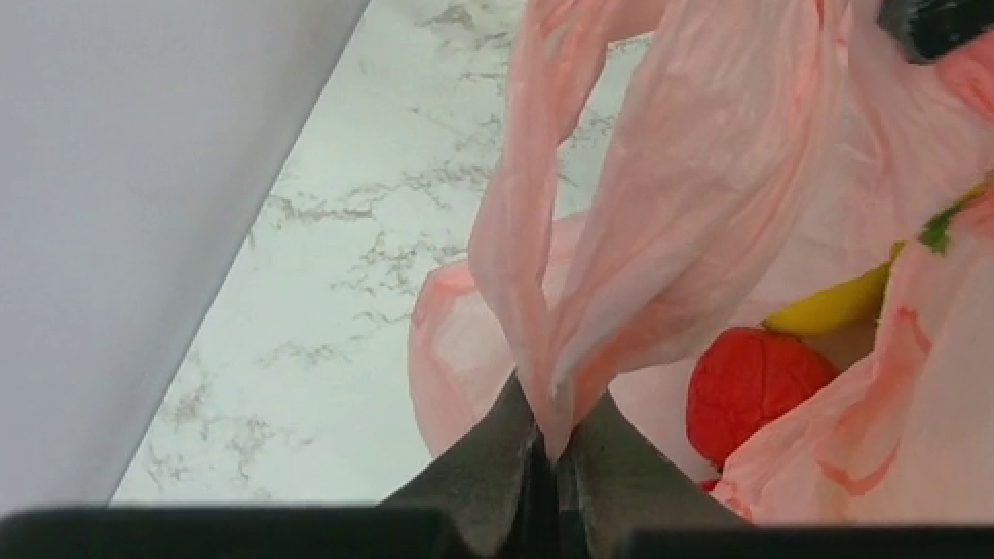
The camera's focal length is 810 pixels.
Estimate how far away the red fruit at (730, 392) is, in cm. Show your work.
Actual size ≈ 6.3 cm
Edge pixels: (686, 427), (798, 340)
Apparent size = √((798 - 686)² + (427 - 340)²) = 142 px
Depth = focal length × actual size / apparent size = 810 × 6.3 / 142 = 35.9 cm
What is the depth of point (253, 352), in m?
0.56
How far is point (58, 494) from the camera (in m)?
0.58
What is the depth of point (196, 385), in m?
0.58
